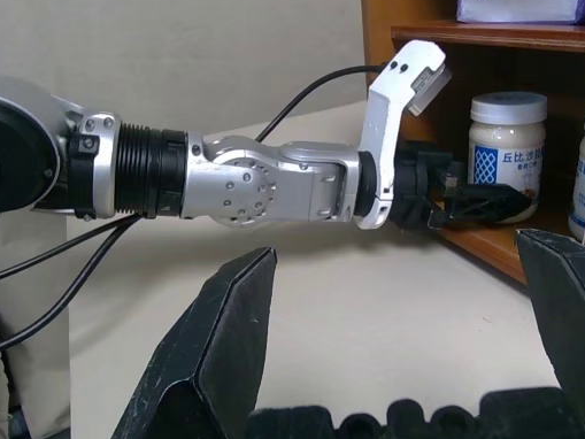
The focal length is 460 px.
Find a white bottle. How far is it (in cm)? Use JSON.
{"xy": [507, 130], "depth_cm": 30.1}
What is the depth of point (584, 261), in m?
0.084
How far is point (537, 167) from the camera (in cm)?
31.6
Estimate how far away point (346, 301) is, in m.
0.283
